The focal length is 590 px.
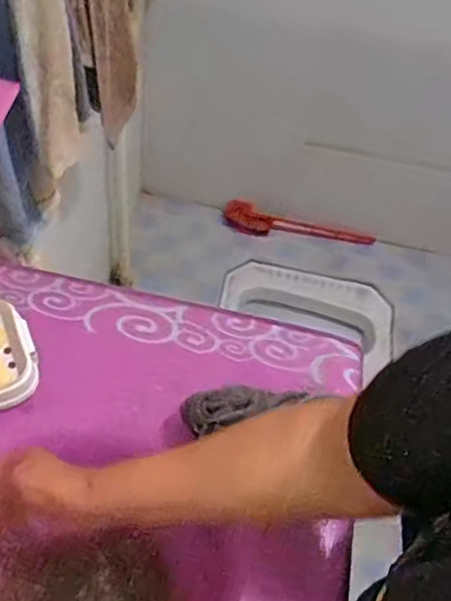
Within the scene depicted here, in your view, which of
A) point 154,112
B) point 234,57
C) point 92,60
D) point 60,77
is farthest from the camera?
point 154,112

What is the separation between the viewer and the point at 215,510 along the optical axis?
0.45 metres

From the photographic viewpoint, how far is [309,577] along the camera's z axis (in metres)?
0.54

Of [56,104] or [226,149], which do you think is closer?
[56,104]

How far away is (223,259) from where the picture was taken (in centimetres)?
182.9

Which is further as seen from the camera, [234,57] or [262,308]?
[262,308]

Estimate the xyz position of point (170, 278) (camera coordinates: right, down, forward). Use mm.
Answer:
(-175, -60, 1864)

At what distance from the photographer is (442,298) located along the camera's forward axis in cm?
174.2

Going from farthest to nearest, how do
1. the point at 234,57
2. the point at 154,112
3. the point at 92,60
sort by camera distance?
the point at 154,112 → the point at 234,57 → the point at 92,60

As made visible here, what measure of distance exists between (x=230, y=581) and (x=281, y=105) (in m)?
1.29

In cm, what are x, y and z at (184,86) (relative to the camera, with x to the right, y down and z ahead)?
(-11.4, -53.7, 162.3)

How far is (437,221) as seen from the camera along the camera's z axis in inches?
69.62

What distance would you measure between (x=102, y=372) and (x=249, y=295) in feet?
3.60

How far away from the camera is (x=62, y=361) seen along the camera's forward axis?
0.65 m

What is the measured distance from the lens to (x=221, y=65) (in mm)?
1536

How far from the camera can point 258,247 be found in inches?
71.19

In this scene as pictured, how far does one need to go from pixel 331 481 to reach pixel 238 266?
140.5cm

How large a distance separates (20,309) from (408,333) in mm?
1326

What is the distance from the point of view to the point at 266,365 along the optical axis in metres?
0.68

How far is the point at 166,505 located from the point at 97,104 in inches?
23.89

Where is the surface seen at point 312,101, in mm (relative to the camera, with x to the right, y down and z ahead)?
(198, -462, 1547)

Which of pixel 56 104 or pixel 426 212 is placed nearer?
pixel 56 104

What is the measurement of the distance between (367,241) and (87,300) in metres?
1.29
